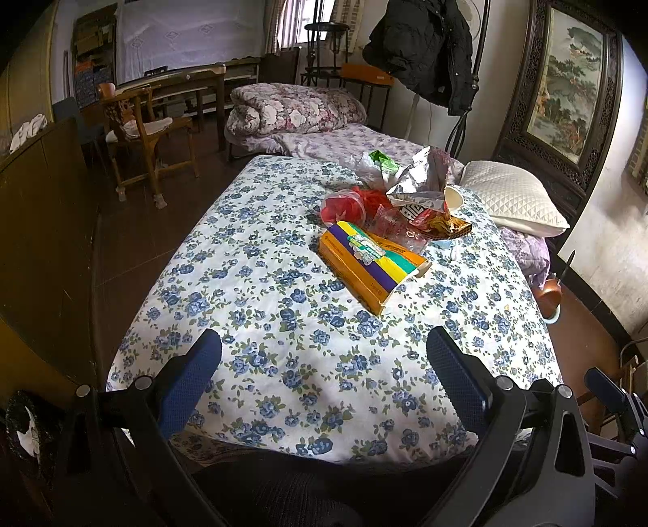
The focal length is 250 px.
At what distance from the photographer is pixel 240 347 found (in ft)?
0.637

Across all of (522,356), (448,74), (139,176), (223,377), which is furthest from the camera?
(139,176)

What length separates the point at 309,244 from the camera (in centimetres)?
29.4

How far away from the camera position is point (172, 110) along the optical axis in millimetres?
2304

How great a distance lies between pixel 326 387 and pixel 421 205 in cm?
17.7

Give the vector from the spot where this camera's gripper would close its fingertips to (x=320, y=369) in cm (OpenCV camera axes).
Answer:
(-0.3, 5.4, 5.7)

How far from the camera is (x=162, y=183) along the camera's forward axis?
134.6 centimetres

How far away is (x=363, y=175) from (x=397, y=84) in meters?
1.665

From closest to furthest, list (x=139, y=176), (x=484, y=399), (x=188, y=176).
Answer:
1. (x=484, y=399)
2. (x=139, y=176)
3. (x=188, y=176)

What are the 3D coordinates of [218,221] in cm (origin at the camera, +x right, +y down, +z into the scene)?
(-14.3, -5.2, 31.2)

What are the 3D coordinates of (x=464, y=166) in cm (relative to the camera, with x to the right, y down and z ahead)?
(69.2, -46.0, 103.5)

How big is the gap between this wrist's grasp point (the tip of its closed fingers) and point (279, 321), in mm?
97

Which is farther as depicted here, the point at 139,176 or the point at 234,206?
the point at 139,176

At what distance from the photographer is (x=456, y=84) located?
2.782 ft

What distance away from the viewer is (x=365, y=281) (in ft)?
0.751

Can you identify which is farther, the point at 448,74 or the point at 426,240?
the point at 448,74

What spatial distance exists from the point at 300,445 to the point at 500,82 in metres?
1.617

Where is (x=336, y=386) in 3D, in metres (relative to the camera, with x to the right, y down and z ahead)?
(0.009, 0.100, 0.178)

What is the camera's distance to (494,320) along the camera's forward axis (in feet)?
0.754

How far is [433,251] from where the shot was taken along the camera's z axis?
310 mm

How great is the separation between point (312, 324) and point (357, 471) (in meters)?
0.133

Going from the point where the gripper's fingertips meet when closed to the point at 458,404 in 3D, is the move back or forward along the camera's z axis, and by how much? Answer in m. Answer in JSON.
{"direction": "back", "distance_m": 0.059}

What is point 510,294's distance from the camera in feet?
0.864

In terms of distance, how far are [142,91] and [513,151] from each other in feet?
7.313

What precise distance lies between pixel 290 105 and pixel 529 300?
132.6 centimetres

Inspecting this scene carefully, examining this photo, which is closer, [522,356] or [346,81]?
[522,356]

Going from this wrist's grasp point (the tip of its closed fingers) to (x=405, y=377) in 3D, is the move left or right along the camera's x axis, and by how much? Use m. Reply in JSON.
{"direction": "right", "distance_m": 0.068}
